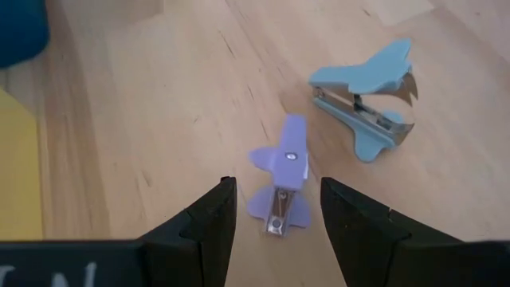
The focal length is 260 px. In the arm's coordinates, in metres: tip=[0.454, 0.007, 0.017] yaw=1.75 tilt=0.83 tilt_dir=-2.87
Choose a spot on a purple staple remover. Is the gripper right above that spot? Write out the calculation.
Purple staple remover: pixel (280, 173)
Where the gripper would land: (280, 191)
Gap right in the image ≈ 0.001 m
Gap up in the image ≈ 0.001 m
Image right, in the arm's axes = (cos(yaw), sin(yaw)) = (cos(1.75), sin(1.75)) = (-0.178, 0.984)
Image up, in the arm's axes = (-sin(yaw), cos(yaw)) = (-0.984, -0.178)
Move = gap right × image right + gap up × image up = 0.001 × (-0.178, 0.984) + 0.001 × (-0.984, -0.178) = (-0.001, 0.001) m
New position = tip + move = (0.454, 0.007) + (-0.001, 0.001) = (0.453, 0.008) m
Distance to move = √((-0.001)² + 0.001²) = 0.001 m
Lined up (within 0.02 m)? 0.001 < 0.02, so yes
